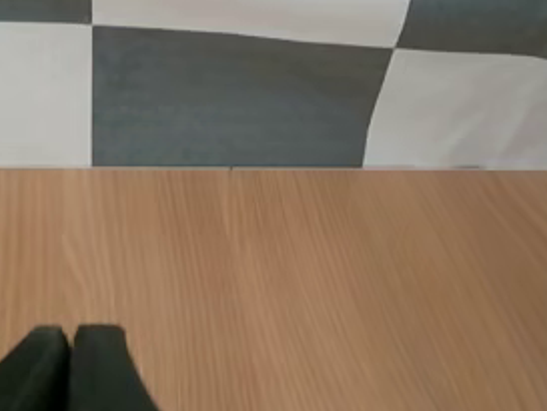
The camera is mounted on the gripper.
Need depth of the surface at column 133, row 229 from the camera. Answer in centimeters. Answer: 39.3 centimetres
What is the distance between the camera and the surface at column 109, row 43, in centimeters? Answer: 39.5 centimetres
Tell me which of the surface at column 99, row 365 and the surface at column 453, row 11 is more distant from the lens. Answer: The surface at column 453, row 11
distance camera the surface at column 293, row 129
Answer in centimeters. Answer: 44.2 centimetres
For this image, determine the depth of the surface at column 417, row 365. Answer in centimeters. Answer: 36.2 centimetres
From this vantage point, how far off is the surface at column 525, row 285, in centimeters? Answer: 41.3 centimetres
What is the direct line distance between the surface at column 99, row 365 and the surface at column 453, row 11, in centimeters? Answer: 34.3 centimetres
